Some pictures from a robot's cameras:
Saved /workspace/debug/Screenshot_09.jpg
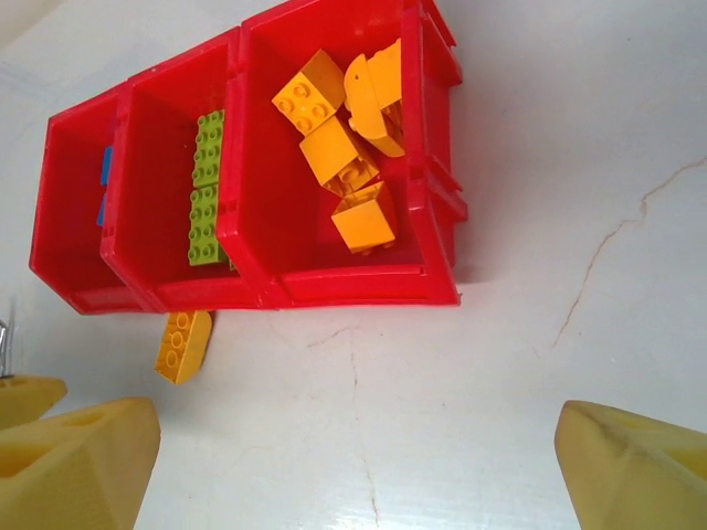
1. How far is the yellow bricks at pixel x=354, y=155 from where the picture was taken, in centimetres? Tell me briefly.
Estimated at 26.6 cm.
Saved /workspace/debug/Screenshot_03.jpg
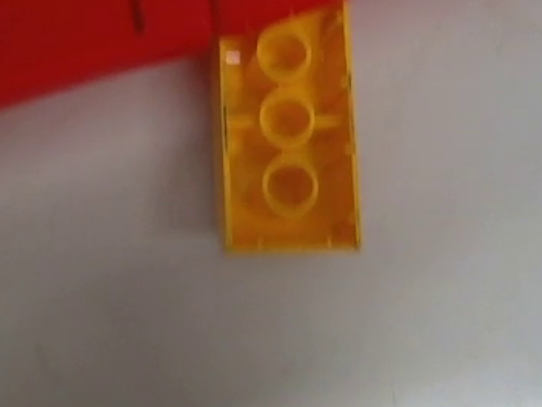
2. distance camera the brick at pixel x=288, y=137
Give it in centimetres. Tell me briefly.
Roughly 14.6 cm from the viewpoint.
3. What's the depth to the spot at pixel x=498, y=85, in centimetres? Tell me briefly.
Roughly 18.3 cm from the viewpoint.
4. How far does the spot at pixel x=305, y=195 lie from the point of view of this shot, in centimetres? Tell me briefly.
Close to 14.4 cm.
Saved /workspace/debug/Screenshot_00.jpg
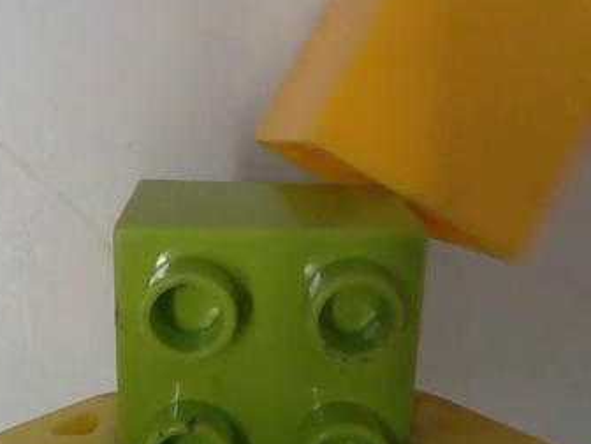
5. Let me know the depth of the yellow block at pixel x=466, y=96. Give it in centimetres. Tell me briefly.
It's 8.2 cm away.
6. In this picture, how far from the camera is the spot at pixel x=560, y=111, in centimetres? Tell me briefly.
Roughly 8.5 cm from the viewpoint.
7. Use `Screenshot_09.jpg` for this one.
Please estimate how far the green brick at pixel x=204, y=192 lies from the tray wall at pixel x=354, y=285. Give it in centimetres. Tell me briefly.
Straight line: 17.1 cm.
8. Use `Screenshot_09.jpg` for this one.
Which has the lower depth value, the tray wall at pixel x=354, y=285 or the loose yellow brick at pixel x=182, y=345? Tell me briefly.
The closer one is the tray wall.
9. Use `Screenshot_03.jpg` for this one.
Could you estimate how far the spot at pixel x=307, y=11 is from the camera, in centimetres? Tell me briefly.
I'd estimate 14.7 cm.
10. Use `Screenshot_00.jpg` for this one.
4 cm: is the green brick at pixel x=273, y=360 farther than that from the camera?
yes
